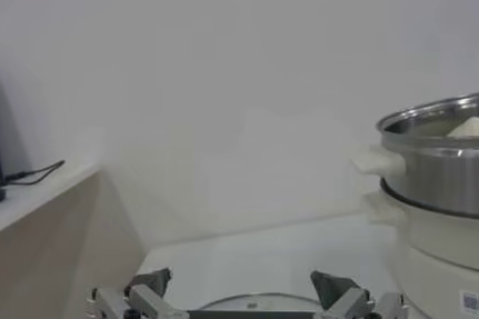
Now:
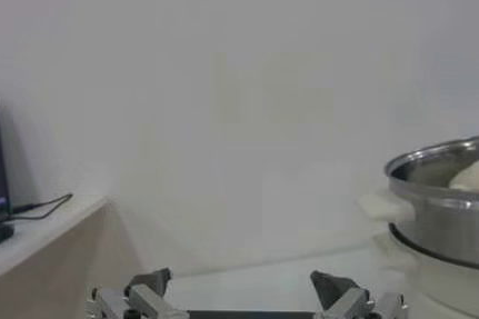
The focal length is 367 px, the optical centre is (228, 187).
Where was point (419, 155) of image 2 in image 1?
[413, 113]
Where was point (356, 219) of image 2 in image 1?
[350, 183]
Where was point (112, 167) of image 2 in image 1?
[105, 133]
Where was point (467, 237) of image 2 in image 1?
[457, 186]
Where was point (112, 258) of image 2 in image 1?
[107, 225]
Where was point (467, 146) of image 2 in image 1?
[461, 103]
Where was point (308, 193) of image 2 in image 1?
[302, 158]
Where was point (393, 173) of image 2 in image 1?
[386, 129]
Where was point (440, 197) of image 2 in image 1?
[432, 146]
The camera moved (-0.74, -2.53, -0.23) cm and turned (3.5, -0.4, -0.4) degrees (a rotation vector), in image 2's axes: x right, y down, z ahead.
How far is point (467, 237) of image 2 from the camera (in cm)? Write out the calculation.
In image 1: (457, 186)
Lens distortion: small
With the camera's turn undone = (457, 186) rotated by (-3.5, 0.4, 0.4) degrees = (461, 210)
Disparity in y = 210 − 237 = -27 px
Pixels from centre = 210 − 187 = 23 px
Depth = (focal length × move down − pixels from centre × move ahead) / disparity = (367 × (-2.53) − 23 × (-0.23)) / (-27) = (-928.51 − (-5.29)) / (-27) = -923.22 / (-27) = 34.2 cm
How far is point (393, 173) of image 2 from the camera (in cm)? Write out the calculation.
In image 1: (386, 129)
Lens distortion: small
With the camera's turn undone = (386, 129) rotated by (-3.5, 0.4, 0.4) degrees = (388, 153)
Disparity in y = 153 − 173 = -20 px
Pixels from centre = 153 − 187 = -34 px
Depth = (focal length × move down − pixels from centre × move ahead) / disparity = (367 × (-2.53) − (-34) × (-0.23)) / (-20) = (-928.51 − 7.82) / (-20) = -936.33 / (-20) = 46.8 cm
